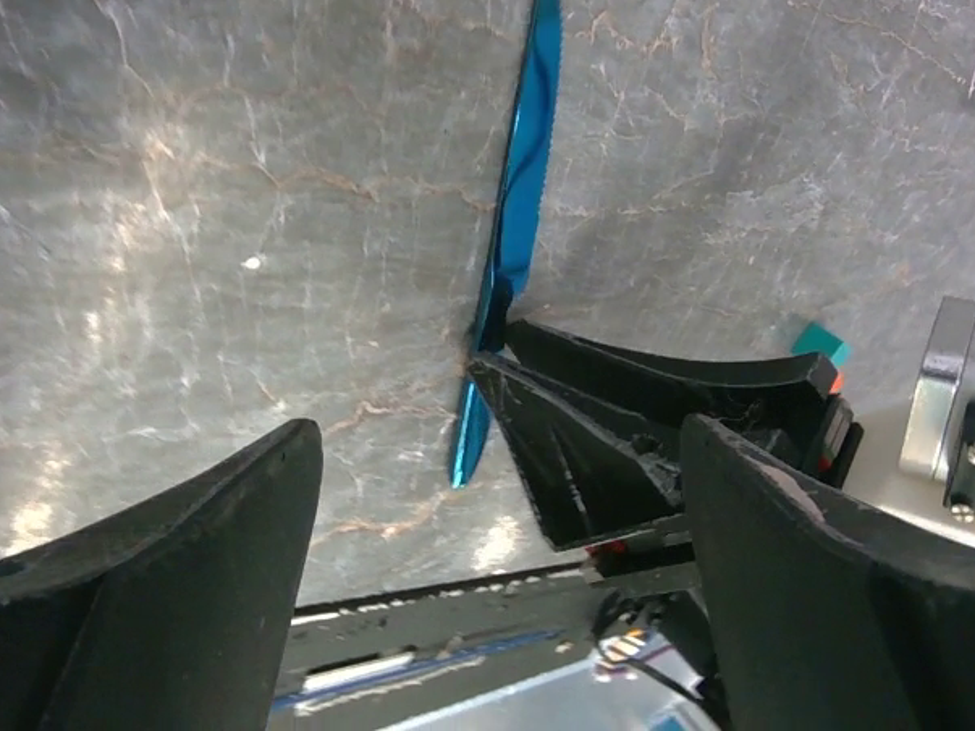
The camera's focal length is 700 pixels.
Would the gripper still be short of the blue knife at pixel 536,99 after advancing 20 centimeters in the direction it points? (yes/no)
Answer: No.
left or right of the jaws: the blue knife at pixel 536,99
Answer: Right.
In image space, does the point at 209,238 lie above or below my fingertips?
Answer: Above.
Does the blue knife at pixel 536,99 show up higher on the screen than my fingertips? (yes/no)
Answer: Yes.
